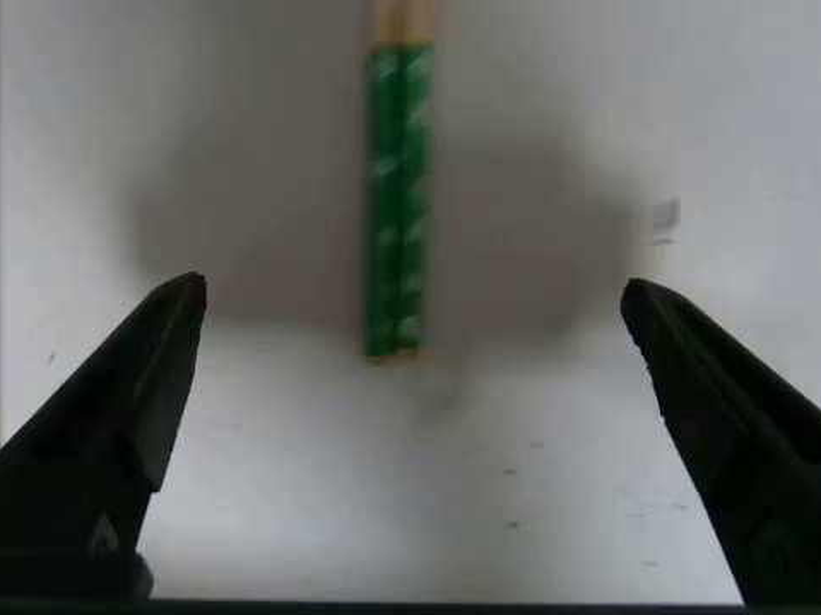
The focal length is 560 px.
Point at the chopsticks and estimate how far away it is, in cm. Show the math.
Pixel: (397, 188)
Edge pixels: (367, 178), (427, 181)
Apparent span = √((427 - 367)² + (181 - 178)²) = 60 px
Real span ≈ 1.5 cm
Distance = focal length × real span / apparent span = 560 × 1.5 / 60 = 14.0 cm
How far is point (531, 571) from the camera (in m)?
0.163
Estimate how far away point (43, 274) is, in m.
0.145
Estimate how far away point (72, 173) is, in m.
0.139
